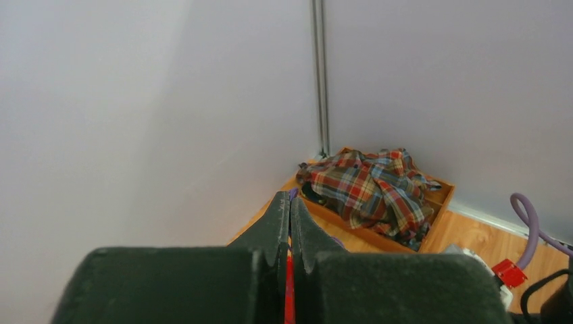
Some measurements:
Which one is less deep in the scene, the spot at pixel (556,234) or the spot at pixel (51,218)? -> the spot at pixel (51,218)
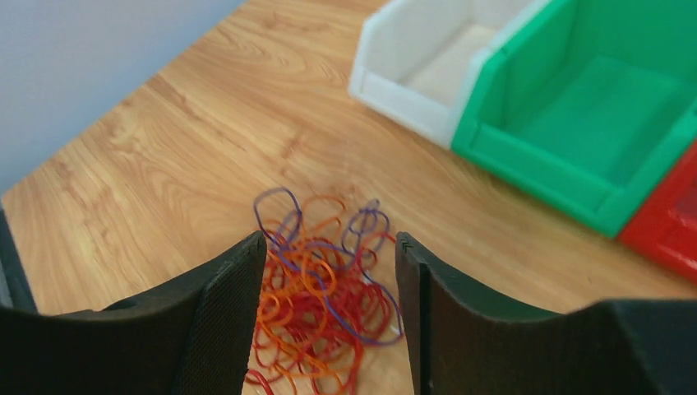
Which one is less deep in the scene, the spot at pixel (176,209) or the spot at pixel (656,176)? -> the spot at pixel (656,176)
